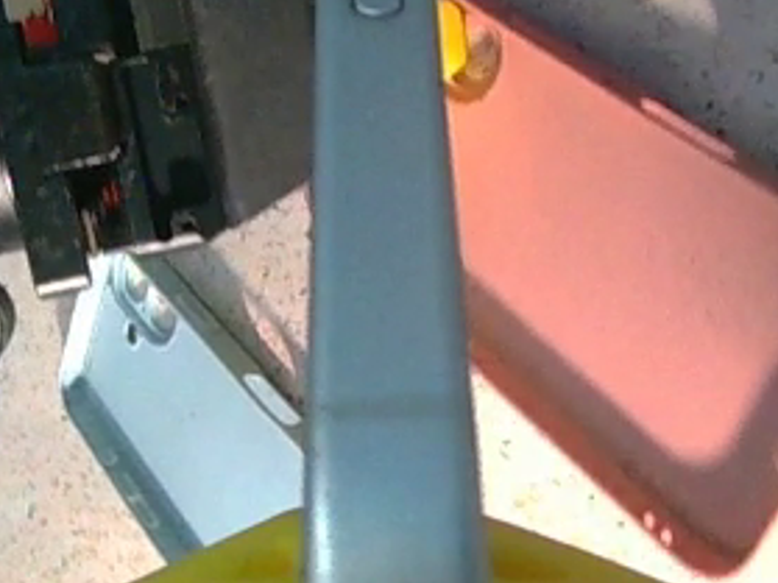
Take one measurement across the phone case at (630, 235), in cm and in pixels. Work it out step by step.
Real size: about 7.4 cm
Endpoints: (518, 407), (702, 127)
Apparent size = sqrt((702 - 518)^2 + (407 - 127)^2) = 335 px
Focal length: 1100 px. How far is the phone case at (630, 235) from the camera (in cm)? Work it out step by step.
Depth = focal length * real size / apparent size = 1100 * 7.4 / 335 = 24.3 cm
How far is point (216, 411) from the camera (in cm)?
32.7
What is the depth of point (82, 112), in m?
0.195
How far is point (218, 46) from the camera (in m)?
0.222
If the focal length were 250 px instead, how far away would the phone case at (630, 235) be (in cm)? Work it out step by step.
Depth = focal length * real size / apparent size = 250 * 7.4 / 335 = 5.5 cm
